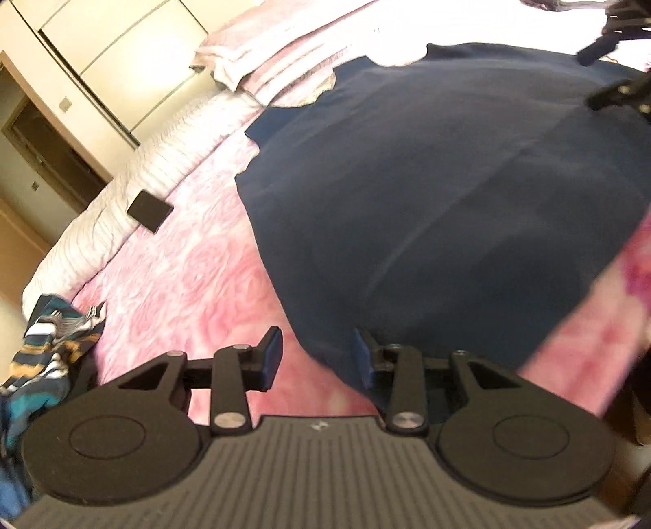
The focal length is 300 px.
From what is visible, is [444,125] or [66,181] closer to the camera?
[444,125]

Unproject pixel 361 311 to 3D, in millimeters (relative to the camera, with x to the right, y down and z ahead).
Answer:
(25, 30, 182)

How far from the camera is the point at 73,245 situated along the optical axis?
0.642 m

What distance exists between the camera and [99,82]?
4.093 feet

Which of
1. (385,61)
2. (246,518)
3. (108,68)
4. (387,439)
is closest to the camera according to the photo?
(246,518)

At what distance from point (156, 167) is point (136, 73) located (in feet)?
4.411

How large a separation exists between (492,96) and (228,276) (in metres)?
0.338

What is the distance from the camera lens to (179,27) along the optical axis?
131.9 centimetres

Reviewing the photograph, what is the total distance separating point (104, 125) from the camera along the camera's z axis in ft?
4.537

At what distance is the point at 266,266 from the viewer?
0.905ft

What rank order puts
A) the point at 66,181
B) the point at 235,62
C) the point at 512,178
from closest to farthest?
1. the point at 512,178
2. the point at 235,62
3. the point at 66,181

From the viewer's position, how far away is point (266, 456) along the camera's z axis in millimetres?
50

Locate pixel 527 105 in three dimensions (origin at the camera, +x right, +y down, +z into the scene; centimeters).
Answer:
(19.2, -14.5, 20.5)

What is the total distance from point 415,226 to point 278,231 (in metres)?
0.147

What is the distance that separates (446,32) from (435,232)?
2.107ft

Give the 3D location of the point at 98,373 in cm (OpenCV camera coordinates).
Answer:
(-34.0, 17.0, 35.2)

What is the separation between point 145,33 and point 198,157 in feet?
4.841

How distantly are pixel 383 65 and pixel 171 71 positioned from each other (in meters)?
1.618

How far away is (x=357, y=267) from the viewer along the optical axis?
0.206 m

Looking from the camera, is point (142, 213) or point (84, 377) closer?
point (84, 377)

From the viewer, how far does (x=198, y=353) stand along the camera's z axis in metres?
0.251

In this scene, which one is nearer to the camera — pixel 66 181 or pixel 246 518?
pixel 246 518

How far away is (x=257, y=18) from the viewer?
65.3 cm
